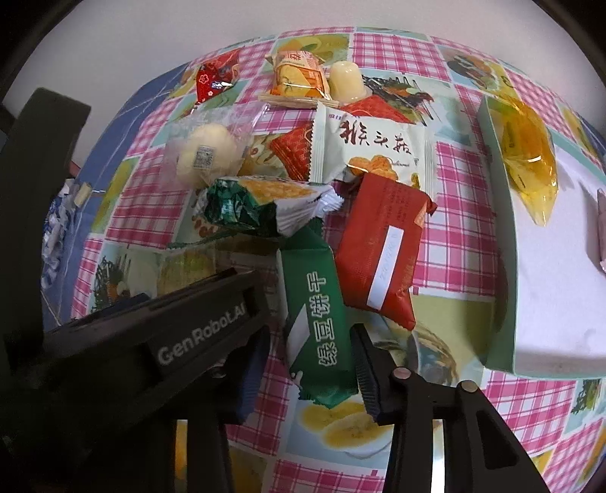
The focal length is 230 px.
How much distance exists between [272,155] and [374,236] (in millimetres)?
112

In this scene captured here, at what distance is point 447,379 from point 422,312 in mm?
44

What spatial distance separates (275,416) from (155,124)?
1.230 feet

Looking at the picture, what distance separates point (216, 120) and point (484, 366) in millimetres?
251

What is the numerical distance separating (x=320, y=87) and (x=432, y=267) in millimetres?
167

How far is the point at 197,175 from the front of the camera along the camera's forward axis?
0.14 meters

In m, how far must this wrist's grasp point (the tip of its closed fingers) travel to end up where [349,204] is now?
0.08

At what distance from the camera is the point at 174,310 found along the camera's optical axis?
50mm

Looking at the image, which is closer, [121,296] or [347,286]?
[347,286]

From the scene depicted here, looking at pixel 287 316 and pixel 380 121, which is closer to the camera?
pixel 287 316

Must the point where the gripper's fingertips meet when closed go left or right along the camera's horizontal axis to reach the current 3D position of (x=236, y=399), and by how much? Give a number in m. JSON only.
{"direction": "left", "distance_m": 0.023}

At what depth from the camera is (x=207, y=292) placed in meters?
0.06

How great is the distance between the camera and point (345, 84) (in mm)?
156

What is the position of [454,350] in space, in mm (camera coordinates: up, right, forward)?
(-48, 86, 110)

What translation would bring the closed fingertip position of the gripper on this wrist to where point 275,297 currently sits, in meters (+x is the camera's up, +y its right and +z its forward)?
(0.019, -0.020, 0.009)

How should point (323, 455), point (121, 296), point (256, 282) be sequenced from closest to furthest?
point (256, 282) → point (323, 455) → point (121, 296)

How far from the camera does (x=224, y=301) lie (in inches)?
2.71

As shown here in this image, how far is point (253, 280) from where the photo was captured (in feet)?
0.27

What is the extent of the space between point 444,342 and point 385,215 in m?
0.08

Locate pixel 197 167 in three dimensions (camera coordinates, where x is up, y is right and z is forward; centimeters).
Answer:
(6.8, -7.4, 13.5)

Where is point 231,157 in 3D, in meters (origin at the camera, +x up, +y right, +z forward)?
(0.075, -0.052, 0.141)

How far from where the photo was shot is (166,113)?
0.24m

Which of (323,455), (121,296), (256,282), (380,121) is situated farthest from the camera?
(121,296)

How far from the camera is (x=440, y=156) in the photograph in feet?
0.47

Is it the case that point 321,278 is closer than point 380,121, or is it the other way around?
point 321,278

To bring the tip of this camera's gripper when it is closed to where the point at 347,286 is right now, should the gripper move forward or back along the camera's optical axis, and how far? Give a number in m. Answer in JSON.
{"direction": "back", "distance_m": 0.020}

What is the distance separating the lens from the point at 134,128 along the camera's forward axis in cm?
26.0
